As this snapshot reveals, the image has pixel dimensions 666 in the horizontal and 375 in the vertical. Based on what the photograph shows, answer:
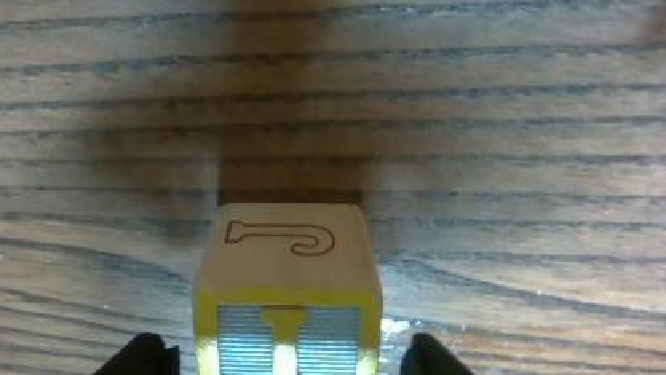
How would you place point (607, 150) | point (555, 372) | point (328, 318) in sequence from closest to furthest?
point (328, 318)
point (607, 150)
point (555, 372)

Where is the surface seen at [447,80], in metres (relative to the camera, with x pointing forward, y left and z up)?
(0.099, -0.021, 0.020)

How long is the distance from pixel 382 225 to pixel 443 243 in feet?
0.04

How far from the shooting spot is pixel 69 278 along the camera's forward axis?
11.1 centimetres

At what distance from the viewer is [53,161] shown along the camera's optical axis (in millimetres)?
100

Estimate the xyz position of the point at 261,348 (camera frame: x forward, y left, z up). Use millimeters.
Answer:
(84, 12, -26)

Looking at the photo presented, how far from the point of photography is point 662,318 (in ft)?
0.40

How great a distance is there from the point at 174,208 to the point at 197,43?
3.4 centimetres

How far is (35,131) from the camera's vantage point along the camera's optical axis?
0.10m

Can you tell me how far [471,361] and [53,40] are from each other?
0.11m

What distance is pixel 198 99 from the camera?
97 millimetres

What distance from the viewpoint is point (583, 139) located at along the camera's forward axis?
4.12 inches

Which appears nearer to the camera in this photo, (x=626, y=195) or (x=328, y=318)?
(x=328, y=318)

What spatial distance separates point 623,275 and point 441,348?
0.179ft

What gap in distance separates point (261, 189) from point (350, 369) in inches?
1.54

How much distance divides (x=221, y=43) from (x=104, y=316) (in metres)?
0.07

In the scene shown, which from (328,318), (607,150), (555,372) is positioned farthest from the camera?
(555,372)

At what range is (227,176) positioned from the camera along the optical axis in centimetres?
10.3

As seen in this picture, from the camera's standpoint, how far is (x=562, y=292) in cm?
11.8

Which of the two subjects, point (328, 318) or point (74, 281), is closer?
point (328, 318)

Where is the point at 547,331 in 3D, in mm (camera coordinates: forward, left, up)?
(122, -47, -32)

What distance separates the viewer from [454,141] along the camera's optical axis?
0.10 m

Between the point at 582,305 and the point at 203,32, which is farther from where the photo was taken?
the point at 582,305
